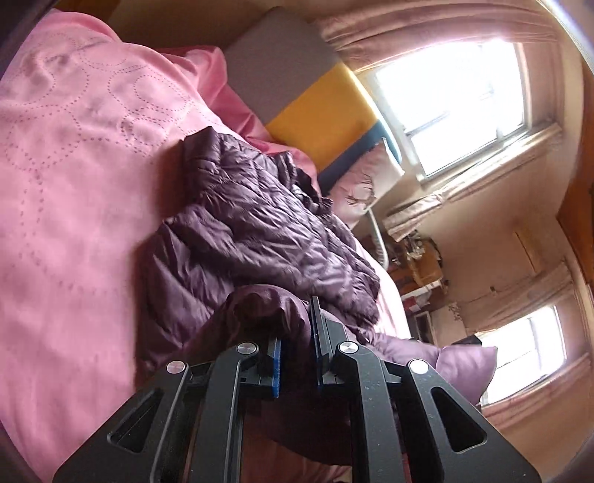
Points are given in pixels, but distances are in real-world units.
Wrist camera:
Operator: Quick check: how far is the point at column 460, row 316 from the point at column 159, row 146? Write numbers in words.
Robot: three hundred ninety-seven centimetres
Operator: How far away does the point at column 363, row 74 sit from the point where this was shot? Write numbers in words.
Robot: ninety-eight centimetres
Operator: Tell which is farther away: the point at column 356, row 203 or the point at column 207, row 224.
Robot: the point at column 356, row 203
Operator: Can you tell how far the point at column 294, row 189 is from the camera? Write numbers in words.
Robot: forty-one centimetres
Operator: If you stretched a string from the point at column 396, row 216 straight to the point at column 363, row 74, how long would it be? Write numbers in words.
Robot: one hundred twenty-three centimetres
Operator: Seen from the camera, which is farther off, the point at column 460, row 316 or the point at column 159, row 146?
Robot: the point at column 460, row 316
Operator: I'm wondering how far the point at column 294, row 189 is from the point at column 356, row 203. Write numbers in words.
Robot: eighty-six centimetres
